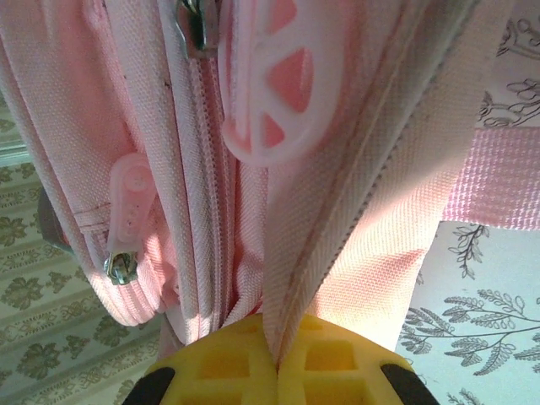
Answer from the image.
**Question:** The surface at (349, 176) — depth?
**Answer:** Around 59 mm.

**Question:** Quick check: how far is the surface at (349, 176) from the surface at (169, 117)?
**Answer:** I get 48 mm.

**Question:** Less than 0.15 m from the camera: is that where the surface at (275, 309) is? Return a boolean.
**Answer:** True

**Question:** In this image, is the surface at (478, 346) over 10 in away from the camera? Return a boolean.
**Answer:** False

